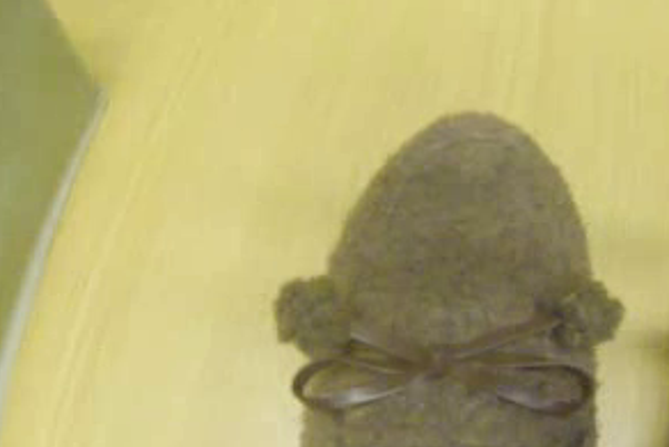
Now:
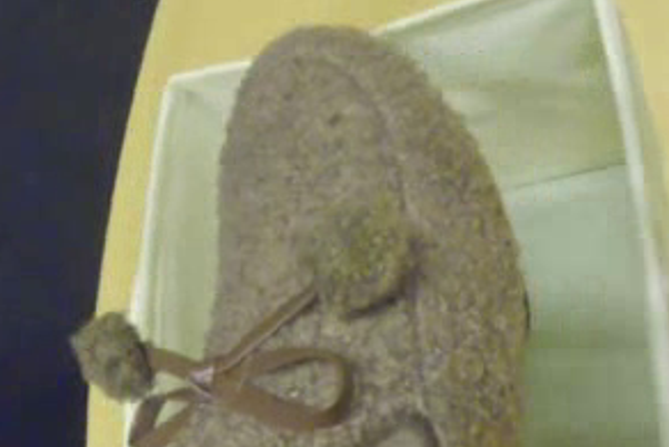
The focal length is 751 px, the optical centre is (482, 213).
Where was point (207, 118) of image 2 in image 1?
out of view
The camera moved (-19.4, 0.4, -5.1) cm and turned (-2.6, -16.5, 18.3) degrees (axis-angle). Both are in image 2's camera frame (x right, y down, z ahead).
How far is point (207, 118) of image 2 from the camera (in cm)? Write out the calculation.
Same point in image 1: out of view, so can't triangulate
Depth: about 30.3 cm
